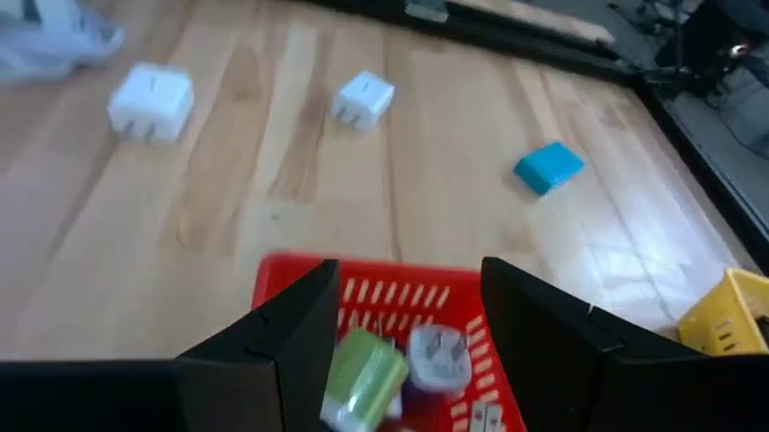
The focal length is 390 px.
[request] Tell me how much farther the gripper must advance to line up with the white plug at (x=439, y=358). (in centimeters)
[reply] 5.0 cm
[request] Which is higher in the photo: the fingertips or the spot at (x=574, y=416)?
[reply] the fingertips
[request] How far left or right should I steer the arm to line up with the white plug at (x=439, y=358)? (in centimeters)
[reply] 1.5 cm right
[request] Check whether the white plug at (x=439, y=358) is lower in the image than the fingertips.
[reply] yes
